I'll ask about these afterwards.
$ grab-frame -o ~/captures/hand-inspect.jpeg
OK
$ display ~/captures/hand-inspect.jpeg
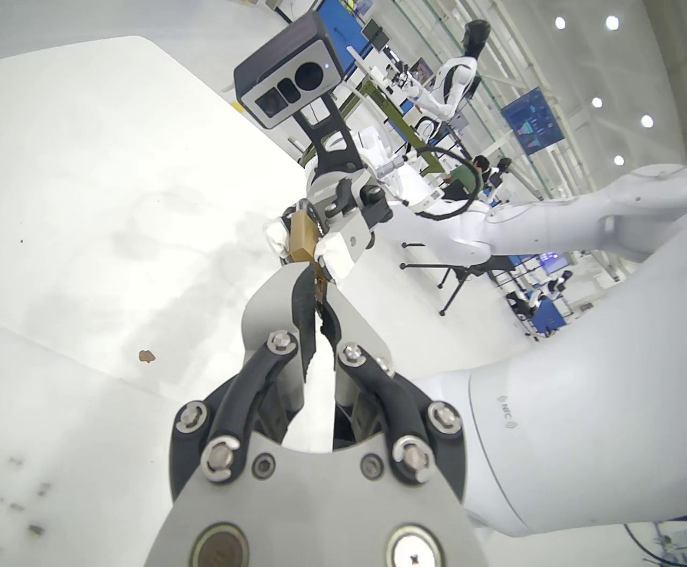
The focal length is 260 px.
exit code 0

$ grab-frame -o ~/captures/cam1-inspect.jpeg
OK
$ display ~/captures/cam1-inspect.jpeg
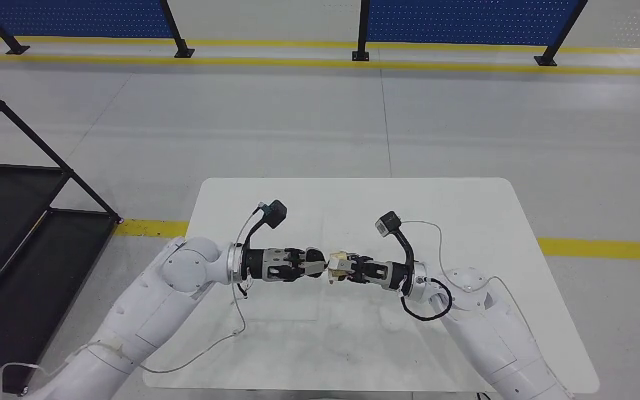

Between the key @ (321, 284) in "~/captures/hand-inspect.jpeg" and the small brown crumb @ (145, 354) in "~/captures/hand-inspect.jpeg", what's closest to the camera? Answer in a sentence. Between the key @ (321, 284) in "~/captures/hand-inspect.jpeg" and the small brown crumb @ (145, 354) in "~/captures/hand-inspect.jpeg", the lens is nearest to the key.
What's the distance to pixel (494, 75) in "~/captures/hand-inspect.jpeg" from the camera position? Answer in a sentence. The range from the camera to pixel (494, 75) in "~/captures/hand-inspect.jpeg" is 162.7 inches.
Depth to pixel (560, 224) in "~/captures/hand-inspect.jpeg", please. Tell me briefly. Pixel (560, 224) in "~/captures/hand-inspect.jpeg" lies at roughly 15.5 inches from the camera.
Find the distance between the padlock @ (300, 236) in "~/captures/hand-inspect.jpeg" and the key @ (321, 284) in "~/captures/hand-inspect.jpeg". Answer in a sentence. The 3D distance between the padlock @ (300, 236) in "~/captures/hand-inspect.jpeg" and the key @ (321, 284) in "~/captures/hand-inspect.jpeg" comes to 1.0 inches.
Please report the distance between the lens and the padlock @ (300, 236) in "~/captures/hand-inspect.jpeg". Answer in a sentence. The image puts the padlock @ (300, 236) in "~/captures/hand-inspect.jpeg" at a depth of 5.1 inches.
